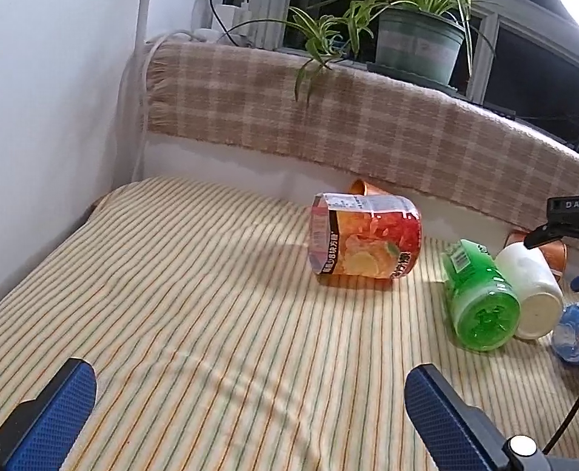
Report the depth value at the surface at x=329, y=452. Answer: Approximately 195 mm.
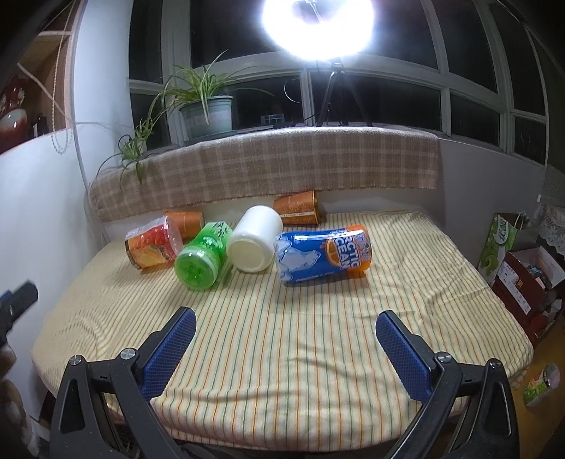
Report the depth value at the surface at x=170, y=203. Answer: Approximately 459 mm.
